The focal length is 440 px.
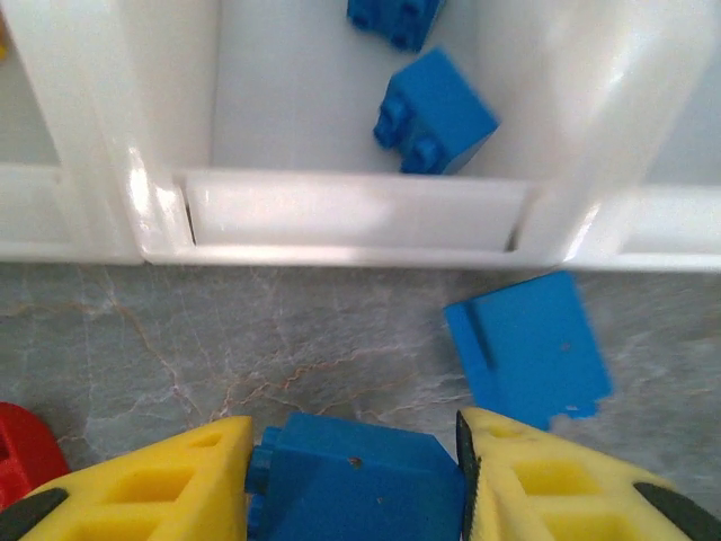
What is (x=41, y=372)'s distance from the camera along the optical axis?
0.143 meters

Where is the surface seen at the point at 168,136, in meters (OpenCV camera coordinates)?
(-0.046, -0.033, 0.108)

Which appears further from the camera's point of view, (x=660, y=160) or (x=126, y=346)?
(x=660, y=160)

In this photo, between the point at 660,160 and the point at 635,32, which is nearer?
the point at 635,32

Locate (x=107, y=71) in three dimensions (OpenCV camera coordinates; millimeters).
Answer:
(-50, -40, 88)

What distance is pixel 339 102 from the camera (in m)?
0.164

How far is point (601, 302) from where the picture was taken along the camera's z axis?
164 mm

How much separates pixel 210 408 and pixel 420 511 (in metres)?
0.091

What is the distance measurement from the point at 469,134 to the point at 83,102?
9.9 centimetres

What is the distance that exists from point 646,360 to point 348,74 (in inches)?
6.03

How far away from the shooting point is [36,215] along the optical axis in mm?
111

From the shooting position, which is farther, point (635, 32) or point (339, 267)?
point (339, 267)

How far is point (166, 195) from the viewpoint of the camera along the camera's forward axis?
109 millimetres

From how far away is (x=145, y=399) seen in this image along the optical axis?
14.5 centimetres

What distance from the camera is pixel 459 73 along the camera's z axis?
0.134 m

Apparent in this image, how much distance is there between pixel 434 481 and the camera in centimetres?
7.7

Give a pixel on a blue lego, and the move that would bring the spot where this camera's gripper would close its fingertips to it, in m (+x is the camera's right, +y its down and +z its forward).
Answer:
[361, 479], offset (0.000, 0.002, -0.017)

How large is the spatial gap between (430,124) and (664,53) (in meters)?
0.058
